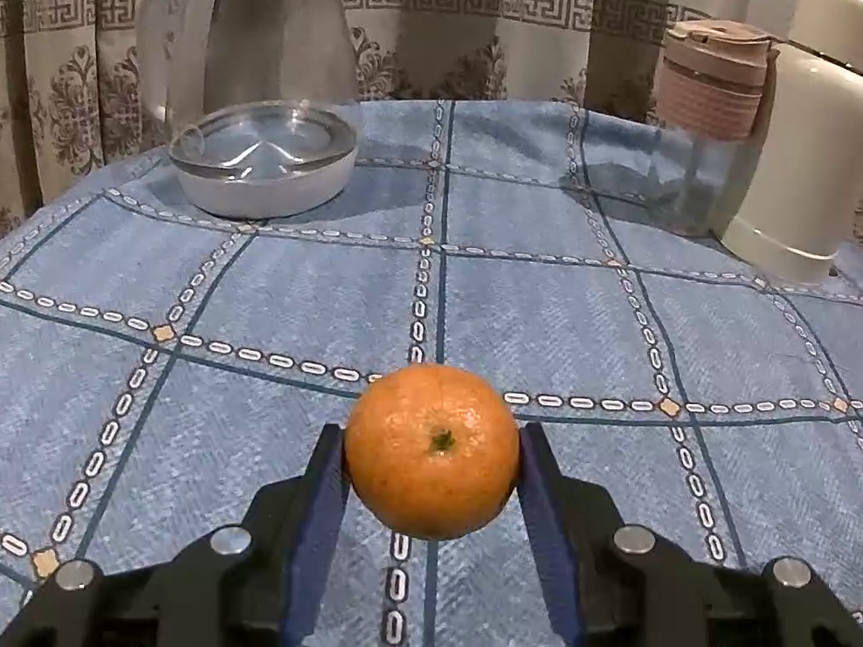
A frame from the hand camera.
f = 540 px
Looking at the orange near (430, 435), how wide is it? My estimate is 37mm.
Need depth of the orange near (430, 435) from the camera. 104mm, roughly.
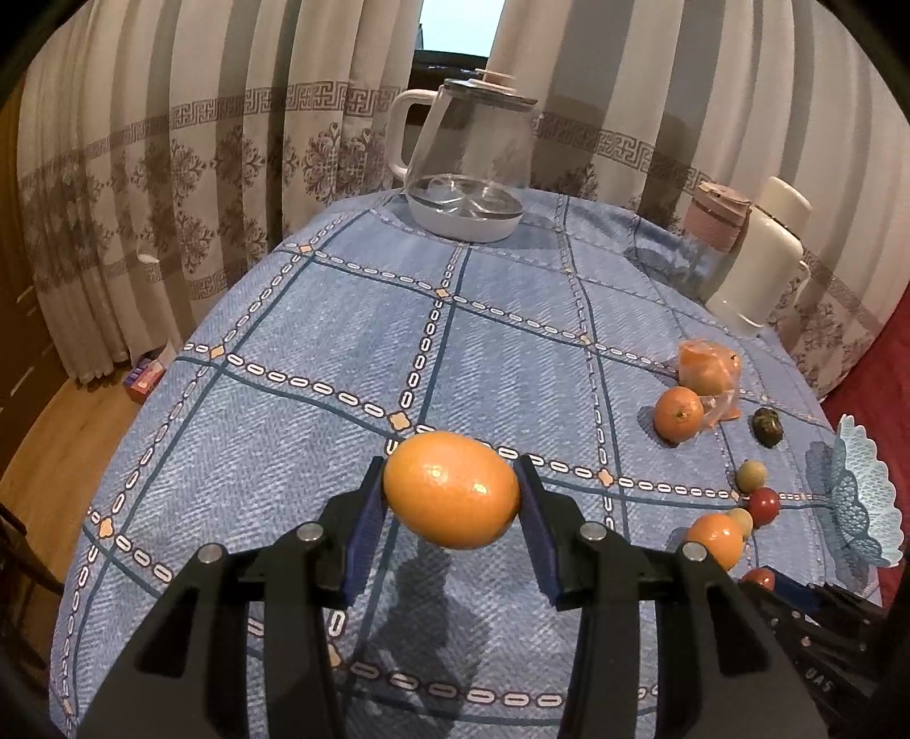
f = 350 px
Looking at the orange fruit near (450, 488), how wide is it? My estimate is 43mm.
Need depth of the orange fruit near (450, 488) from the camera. 96mm, roughly.
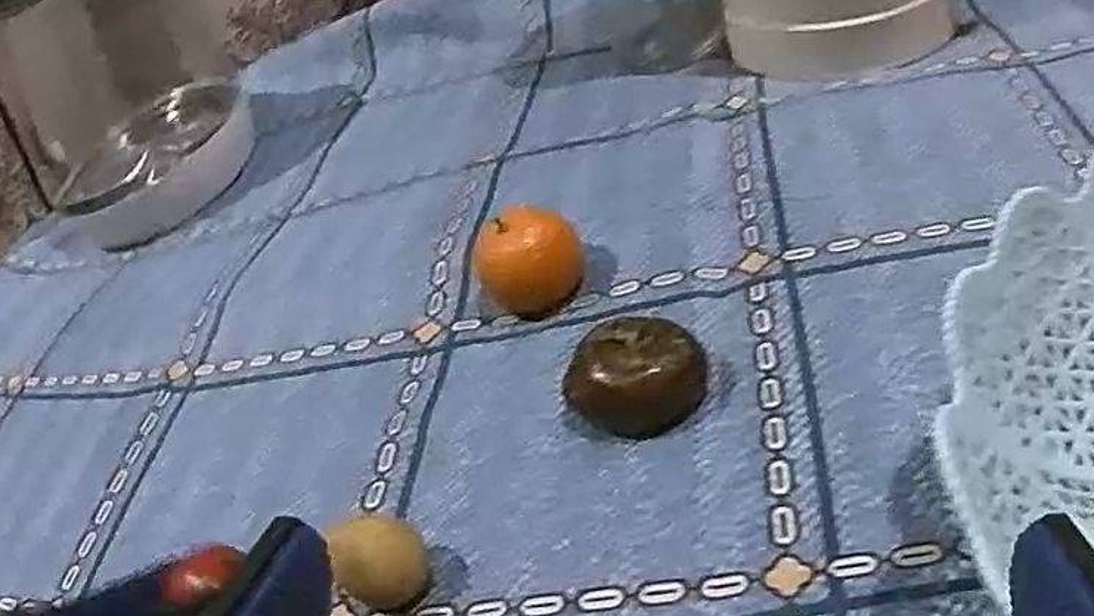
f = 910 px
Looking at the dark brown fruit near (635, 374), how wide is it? My estimate is 40mm.
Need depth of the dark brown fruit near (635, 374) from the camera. 262mm, roughly.
